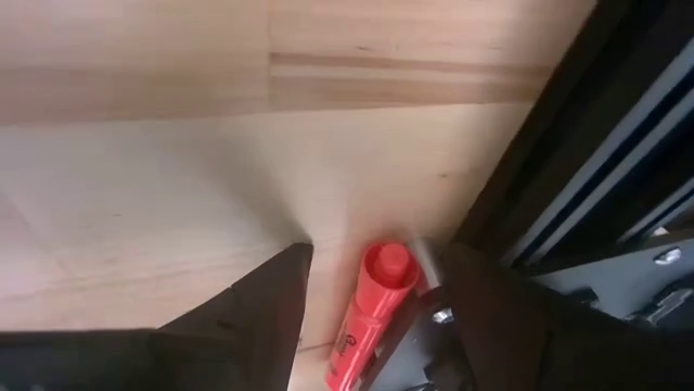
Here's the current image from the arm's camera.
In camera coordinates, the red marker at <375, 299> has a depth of 0.12 m.
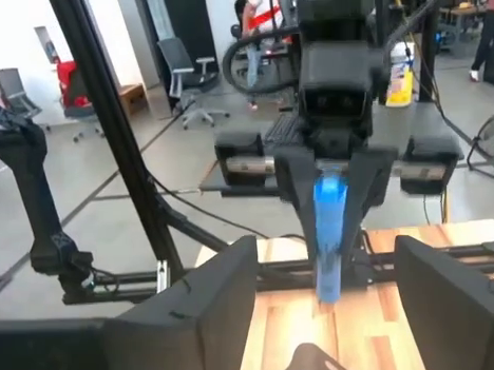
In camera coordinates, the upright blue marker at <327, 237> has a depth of 0.20 m.
